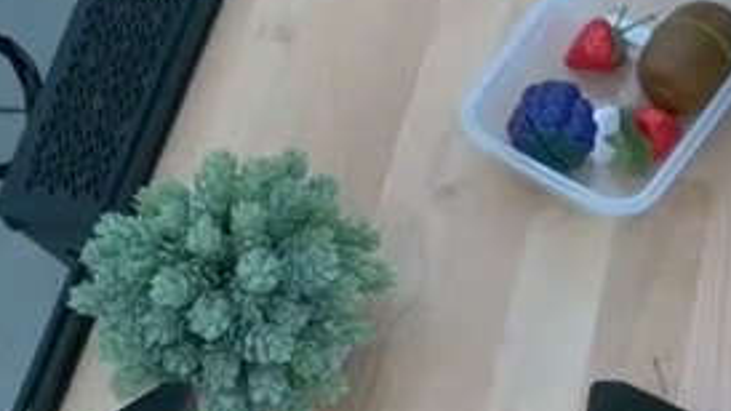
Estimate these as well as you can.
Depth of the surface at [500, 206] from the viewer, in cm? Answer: ~52.4 cm
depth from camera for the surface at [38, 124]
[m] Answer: ~0.995 m
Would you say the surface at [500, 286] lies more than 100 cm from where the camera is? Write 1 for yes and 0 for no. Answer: 0
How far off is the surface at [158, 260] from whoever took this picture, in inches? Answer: ~15.8 in
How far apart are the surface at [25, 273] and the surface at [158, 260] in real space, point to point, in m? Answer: ~1.329 m
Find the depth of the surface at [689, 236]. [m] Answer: ~0.492 m
